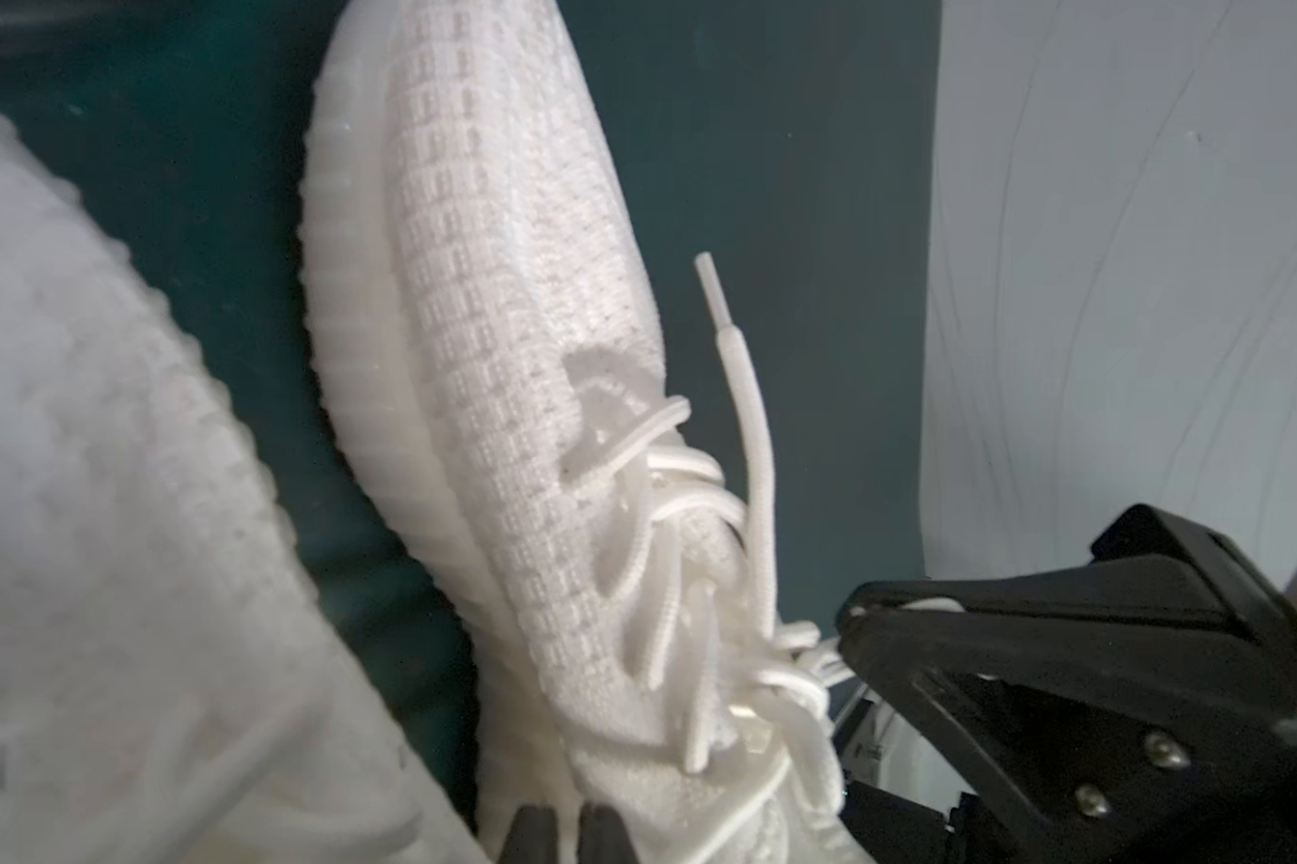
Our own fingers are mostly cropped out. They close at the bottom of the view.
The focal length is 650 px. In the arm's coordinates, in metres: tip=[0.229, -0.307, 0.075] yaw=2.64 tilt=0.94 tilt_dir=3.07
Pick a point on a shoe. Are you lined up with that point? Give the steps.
Shoe: at (486, 339)
Where the gripper would land if it went straight down: (327, 709)
Offset right in the picture ≈ 0.005 m
Offset up in the picture ≈ 0.070 m
Picture right, in the arm's axes = (cos(yaw), sin(yaw)) = (cos(2.64), sin(2.64)) = (-0.877, 0.481)
Picture up, in the arm's axes = (-sin(yaw), cos(yaw)) = (-0.481, -0.877)
Move = offset right * picture right + offset up * picture up = 0.005 * (-0.877, 0.481) + 0.070 * (-0.481, -0.877) = (-0.038, -0.059) m
Goal = tip + move = (0.229, -0.307) + (-0.038, -0.059) = (0.191, -0.366) m
Distance to move = sqrt((-0.038)^2 + (-0.059)^2) = 0.070 m
Lined up (within 0.02 m)? 0.070 >= 0.02, so no
